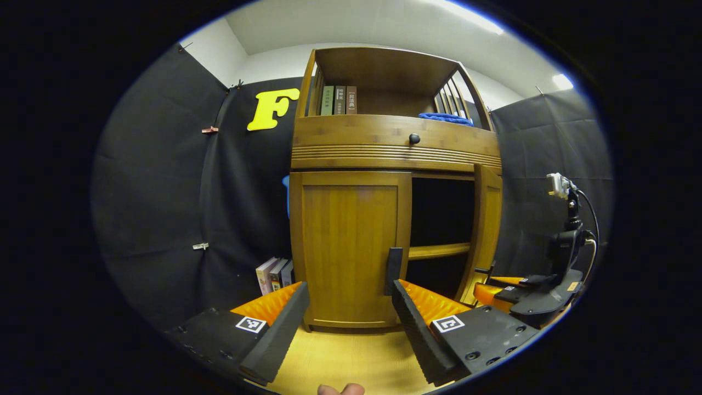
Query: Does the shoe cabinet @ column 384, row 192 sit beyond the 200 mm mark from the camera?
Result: yes
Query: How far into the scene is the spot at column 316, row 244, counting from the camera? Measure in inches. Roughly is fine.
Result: That's 16 in.
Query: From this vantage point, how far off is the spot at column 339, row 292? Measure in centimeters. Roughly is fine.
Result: Depth: 40 cm.
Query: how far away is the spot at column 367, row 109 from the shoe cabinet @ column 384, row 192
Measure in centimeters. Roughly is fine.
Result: Straight line: 62 cm.
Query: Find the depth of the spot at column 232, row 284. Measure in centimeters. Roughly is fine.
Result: Looks like 79 cm.
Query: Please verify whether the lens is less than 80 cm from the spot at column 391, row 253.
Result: yes
